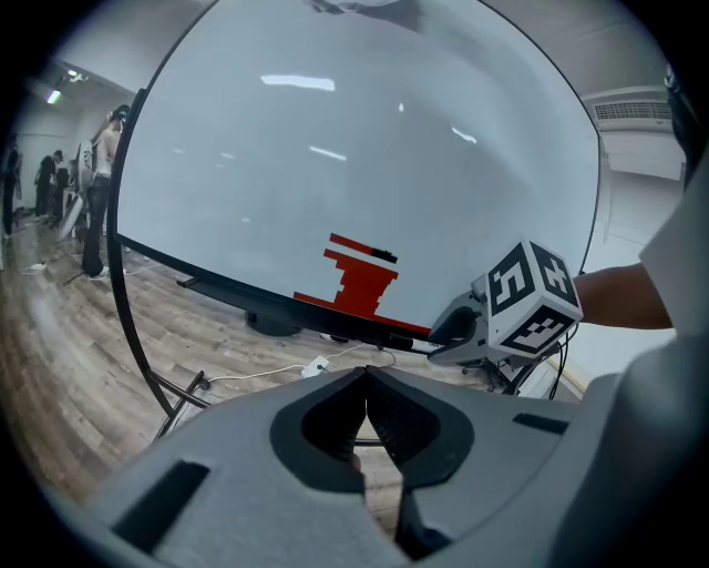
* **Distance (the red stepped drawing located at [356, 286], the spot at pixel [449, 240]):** 150mm
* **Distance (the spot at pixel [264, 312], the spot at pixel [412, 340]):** 210mm
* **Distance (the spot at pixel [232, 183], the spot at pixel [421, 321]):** 342mm
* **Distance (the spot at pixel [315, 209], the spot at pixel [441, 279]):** 203mm
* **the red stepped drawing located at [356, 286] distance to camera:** 230mm
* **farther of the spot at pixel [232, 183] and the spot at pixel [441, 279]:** the spot at pixel [441, 279]
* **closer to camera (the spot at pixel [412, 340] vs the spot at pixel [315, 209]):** the spot at pixel [315, 209]
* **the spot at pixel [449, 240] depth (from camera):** 220mm
